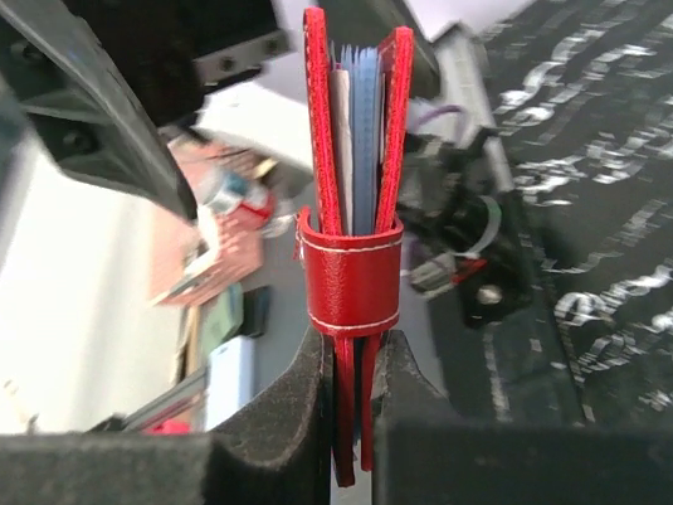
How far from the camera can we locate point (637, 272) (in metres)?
0.401

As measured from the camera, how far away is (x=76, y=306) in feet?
7.480

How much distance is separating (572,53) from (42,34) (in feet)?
1.689

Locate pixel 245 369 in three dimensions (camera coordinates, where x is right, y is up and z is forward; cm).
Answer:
(-12.2, -16.1, 75.9)

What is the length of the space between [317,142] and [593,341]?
37.1cm

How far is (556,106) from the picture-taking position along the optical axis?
1.723ft

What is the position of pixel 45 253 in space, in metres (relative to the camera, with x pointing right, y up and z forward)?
(-1.165, -0.008, 2.315)

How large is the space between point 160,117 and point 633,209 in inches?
14.66

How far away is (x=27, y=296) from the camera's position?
7.141 ft

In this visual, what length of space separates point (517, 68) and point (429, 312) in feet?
0.933

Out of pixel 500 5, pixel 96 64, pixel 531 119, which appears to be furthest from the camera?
pixel 500 5

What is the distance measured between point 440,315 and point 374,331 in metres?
0.433

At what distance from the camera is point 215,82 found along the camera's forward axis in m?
0.226

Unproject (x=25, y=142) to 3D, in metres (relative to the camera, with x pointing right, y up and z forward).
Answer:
(-1.339, 0.471, 2.513)

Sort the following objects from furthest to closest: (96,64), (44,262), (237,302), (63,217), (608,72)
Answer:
1. (63,217)
2. (44,262)
3. (237,302)
4. (608,72)
5. (96,64)

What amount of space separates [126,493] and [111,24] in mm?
195

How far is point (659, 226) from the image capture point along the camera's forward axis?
15.79 inches

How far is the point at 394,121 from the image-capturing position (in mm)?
112

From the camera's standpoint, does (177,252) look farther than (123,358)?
No

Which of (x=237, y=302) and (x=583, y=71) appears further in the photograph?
(x=237, y=302)

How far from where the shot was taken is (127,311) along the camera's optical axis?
7.942 ft

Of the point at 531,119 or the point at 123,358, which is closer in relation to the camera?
the point at 531,119

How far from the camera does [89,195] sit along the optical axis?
8.483 feet
